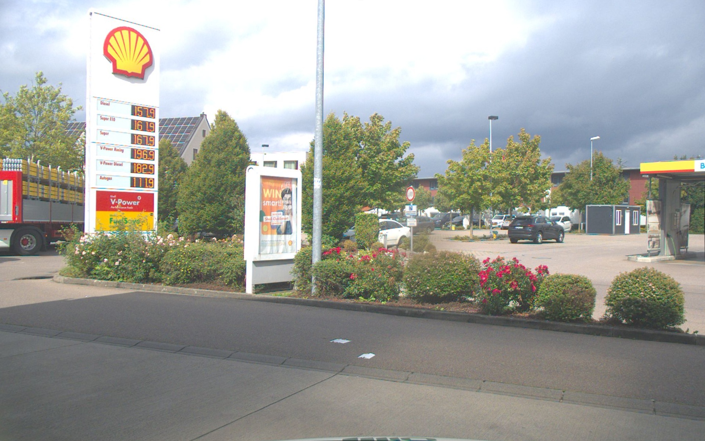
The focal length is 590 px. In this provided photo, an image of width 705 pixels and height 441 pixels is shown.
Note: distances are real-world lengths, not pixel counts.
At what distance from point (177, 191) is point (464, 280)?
30.4 metres

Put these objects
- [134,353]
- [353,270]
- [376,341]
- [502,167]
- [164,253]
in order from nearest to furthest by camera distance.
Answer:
[134,353]
[376,341]
[353,270]
[164,253]
[502,167]

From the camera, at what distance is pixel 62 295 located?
1245 cm

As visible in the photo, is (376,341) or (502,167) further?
(502,167)

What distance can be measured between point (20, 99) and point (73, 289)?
56030 mm

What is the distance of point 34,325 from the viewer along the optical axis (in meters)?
9.00

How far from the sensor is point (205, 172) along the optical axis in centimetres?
3284

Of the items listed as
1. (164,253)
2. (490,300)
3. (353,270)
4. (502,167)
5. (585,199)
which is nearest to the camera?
(490,300)

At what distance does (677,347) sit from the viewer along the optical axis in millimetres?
7457

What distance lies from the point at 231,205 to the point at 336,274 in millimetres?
21509

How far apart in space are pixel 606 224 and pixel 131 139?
4244cm

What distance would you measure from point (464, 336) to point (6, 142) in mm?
72891

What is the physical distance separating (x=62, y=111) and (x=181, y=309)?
58.2m

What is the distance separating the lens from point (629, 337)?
26.4 ft

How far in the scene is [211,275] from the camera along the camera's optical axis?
45.0 feet

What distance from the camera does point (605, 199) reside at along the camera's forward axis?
177ft

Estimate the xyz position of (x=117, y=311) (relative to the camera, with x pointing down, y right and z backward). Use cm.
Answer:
(157, -424, -1043)

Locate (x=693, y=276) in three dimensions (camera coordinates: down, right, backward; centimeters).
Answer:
(173, 1013, -1794)

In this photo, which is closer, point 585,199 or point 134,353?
point 134,353

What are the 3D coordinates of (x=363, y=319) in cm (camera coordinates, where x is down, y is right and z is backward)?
(158, 8, -955)

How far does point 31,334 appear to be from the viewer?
8.41 meters

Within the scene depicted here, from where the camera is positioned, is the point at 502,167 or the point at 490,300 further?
the point at 502,167

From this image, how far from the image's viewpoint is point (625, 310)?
8410mm
